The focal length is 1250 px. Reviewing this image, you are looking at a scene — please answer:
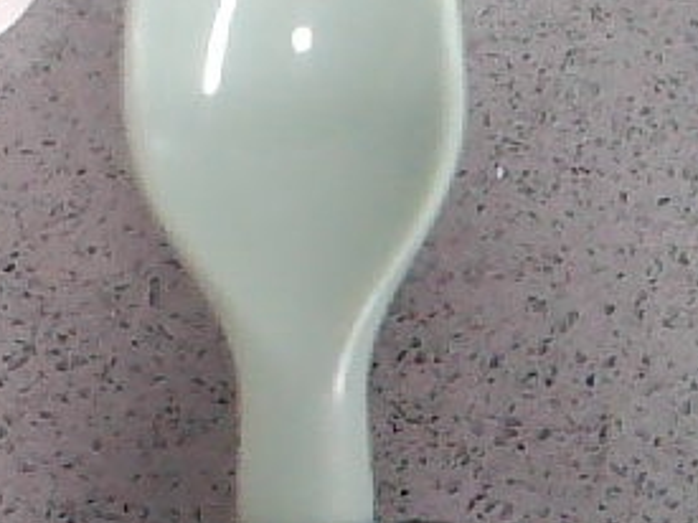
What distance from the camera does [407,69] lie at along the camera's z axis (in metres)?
0.12

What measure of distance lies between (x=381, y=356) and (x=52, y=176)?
0.316 feet

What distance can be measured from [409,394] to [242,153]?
16.4cm

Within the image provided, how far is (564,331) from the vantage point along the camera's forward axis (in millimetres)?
284

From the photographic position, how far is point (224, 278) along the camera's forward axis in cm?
12.1

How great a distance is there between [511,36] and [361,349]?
0.695ft

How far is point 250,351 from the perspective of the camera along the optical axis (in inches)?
4.68

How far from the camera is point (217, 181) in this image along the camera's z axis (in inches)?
4.87

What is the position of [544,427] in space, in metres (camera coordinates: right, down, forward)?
(0.043, 0.037, 0.275)

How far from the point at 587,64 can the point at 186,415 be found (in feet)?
0.43

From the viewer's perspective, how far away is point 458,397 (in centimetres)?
27.9

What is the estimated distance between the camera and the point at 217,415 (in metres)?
0.28

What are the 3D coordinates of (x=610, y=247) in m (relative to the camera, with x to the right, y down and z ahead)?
(0.060, -0.003, 0.291)

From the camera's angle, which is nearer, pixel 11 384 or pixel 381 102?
pixel 381 102

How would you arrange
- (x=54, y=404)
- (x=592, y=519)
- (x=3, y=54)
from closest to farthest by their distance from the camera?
(x=592, y=519) → (x=54, y=404) → (x=3, y=54)

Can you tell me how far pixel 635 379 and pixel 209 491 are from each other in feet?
0.32

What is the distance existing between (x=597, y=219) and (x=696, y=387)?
4.5cm

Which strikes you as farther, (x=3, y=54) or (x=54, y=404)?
(x=3, y=54)

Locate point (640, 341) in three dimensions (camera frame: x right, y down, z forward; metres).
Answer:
(0.065, 0.018, 0.281)

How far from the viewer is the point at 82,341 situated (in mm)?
292

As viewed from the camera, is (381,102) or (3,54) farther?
(3,54)

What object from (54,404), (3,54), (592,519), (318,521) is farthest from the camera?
(3,54)

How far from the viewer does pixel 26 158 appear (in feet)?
1.03
